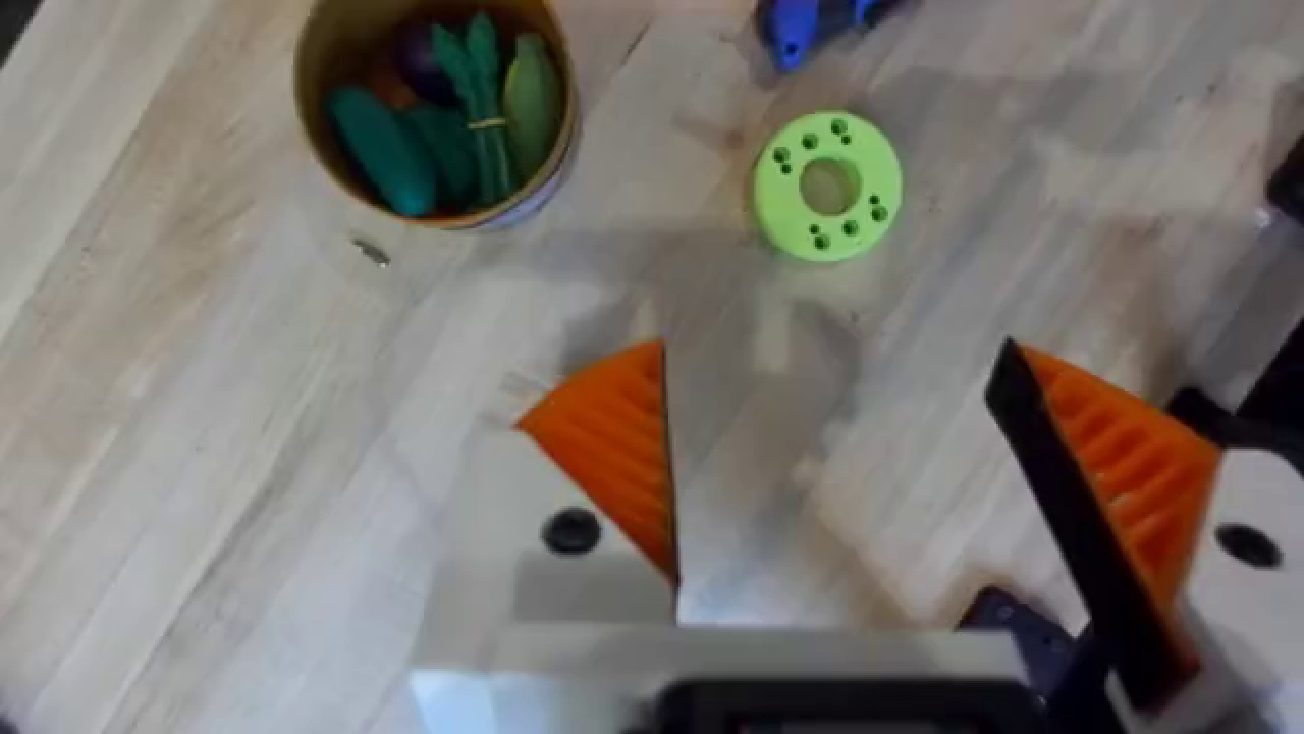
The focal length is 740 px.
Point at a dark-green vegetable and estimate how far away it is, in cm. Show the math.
Position in the image: (377, 147)
Endpoints: (342, 88), (429, 211)
Size in the image = √((429 − 342)² + (211 − 88)²) = 151 px
Actual size ≈ 7.8 cm
Distance = focal length × actual size ÷ size in the image = 740 × 7.8 ÷ 151 = 38.2 cm
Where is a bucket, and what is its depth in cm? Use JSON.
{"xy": [435, 102], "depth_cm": 43.2}
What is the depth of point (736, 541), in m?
0.47
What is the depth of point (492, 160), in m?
0.42
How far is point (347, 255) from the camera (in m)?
0.48
